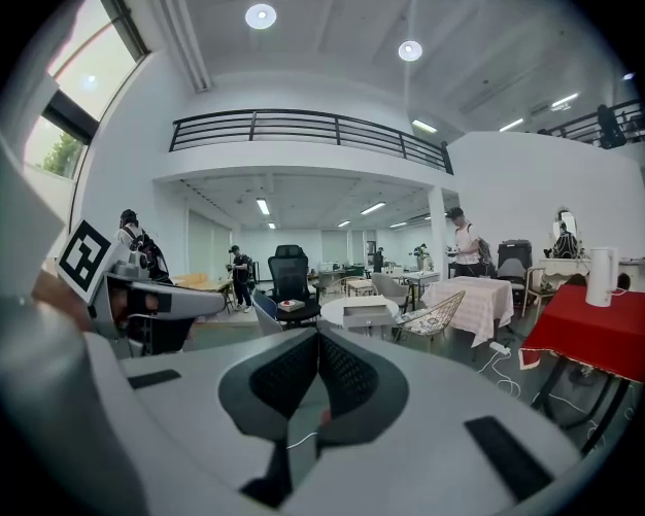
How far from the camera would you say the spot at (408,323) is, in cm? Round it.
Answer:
About 98 cm from the camera.
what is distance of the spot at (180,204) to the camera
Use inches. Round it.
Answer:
Roughly 97 in.
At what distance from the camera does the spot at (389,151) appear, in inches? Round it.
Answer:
Somewhere near 107 in.
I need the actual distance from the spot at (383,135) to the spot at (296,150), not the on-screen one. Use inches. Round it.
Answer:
Roughly 81 in in a straight line.
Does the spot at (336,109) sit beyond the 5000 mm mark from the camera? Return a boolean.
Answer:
False
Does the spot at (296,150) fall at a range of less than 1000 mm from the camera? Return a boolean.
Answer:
False
